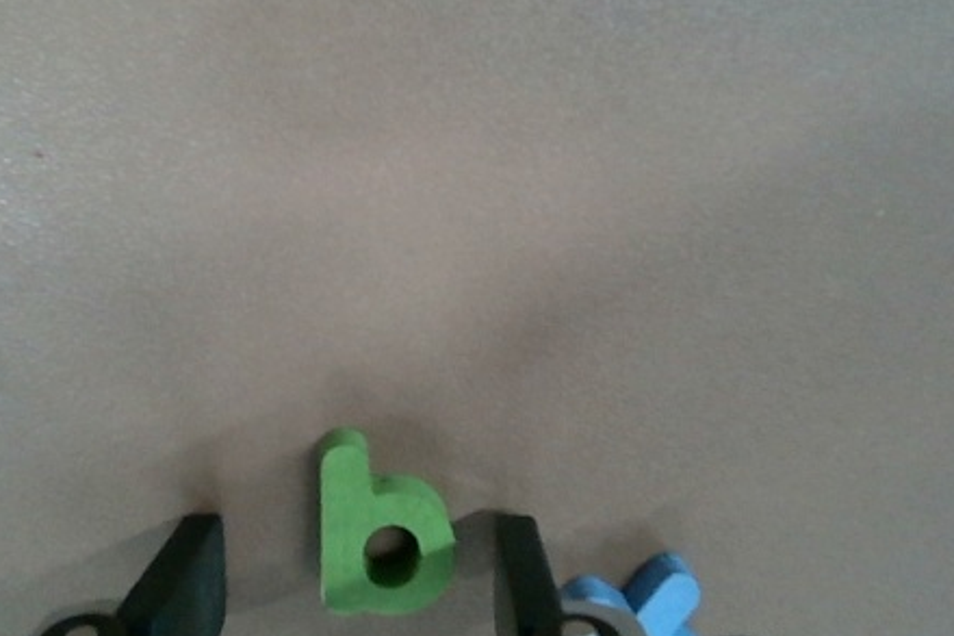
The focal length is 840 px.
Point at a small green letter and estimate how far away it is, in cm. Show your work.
Location: (391, 574)
Opposite edges: (321, 520), (449, 520)
Size in the image = 449 - 321 = 128 px
Physical size: about 2.2 cm
Depth = focal length * physical size / size in the image = 840 * 2.2 / 128 = 14.4 cm
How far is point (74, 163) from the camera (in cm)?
13.9
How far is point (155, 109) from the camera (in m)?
0.138
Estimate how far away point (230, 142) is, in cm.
14.0
